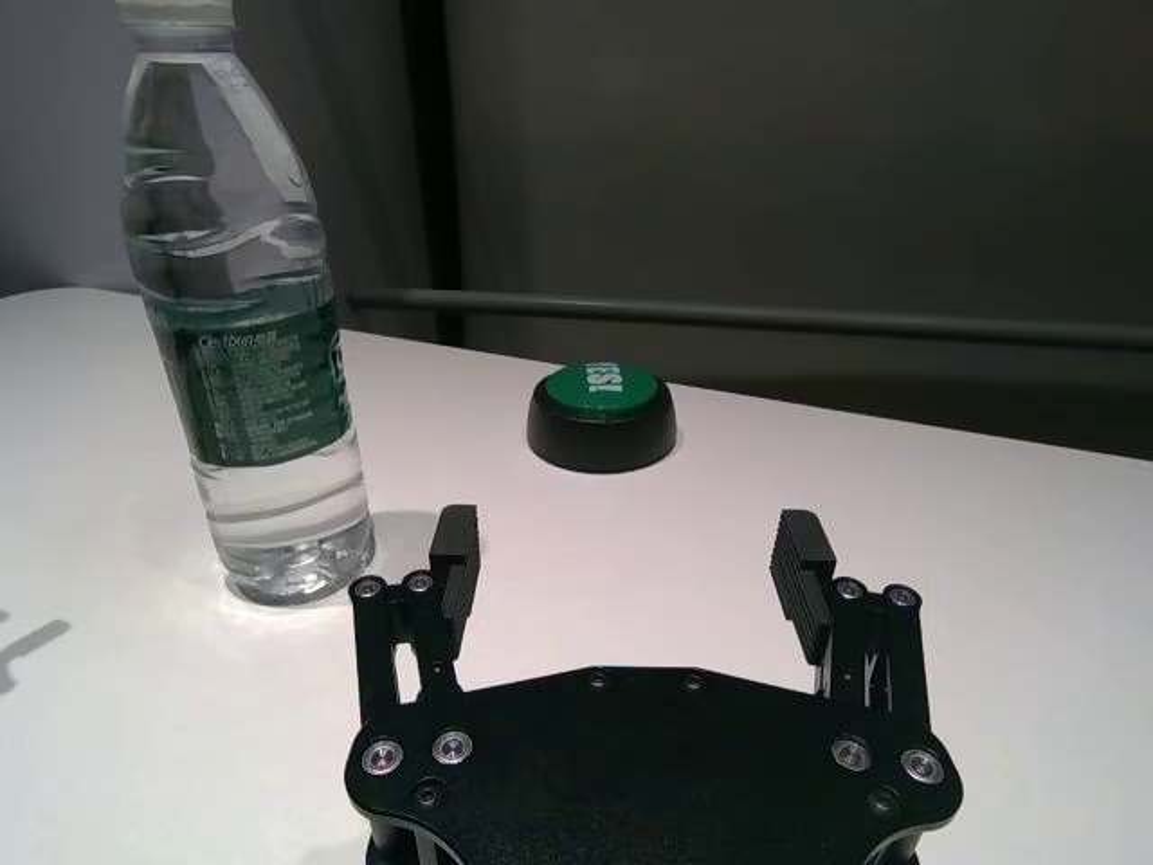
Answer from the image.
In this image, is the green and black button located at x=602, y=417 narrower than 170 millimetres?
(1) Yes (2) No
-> 1
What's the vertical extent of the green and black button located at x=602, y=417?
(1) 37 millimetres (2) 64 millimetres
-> 1
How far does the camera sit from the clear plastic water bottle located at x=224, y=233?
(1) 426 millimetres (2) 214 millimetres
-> 2
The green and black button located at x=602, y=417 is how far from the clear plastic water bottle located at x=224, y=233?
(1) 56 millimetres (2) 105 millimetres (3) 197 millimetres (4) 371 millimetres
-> 3
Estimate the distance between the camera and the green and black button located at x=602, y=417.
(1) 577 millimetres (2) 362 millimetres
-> 2
